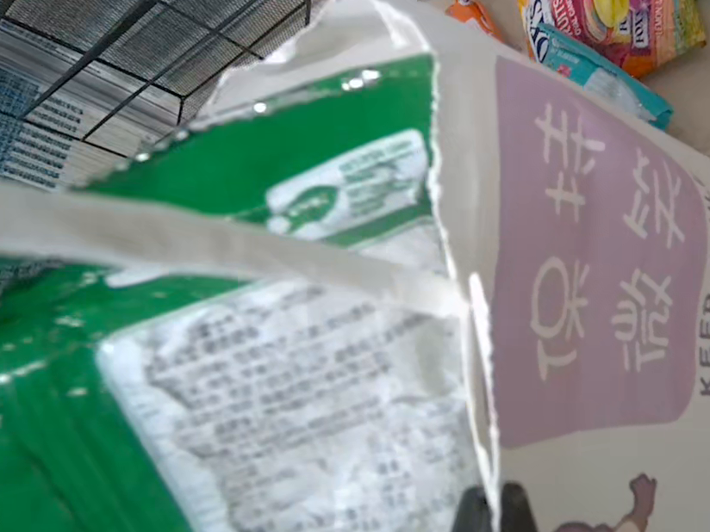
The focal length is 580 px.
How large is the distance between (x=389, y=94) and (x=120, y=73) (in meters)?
0.92

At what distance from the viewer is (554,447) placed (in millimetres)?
101

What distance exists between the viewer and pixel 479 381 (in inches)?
3.48

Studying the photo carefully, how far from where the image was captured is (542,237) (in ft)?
0.34

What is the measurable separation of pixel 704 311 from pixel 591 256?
5.1cm

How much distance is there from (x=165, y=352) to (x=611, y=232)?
8.6 cm

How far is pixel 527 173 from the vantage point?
104 mm

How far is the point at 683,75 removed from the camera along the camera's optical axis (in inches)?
14.87

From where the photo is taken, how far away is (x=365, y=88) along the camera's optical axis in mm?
101

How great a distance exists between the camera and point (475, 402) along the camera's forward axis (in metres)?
0.09

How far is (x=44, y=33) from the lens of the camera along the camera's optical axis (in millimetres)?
870

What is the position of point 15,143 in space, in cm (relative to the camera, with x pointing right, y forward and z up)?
(-44.9, 91.9, 16.6)

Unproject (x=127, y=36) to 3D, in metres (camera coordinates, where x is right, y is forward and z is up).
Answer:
(-0.292, 0.841, 0.292)

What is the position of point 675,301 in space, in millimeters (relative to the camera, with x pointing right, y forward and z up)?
(77, 129, -9)

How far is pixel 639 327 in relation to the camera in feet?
0.39
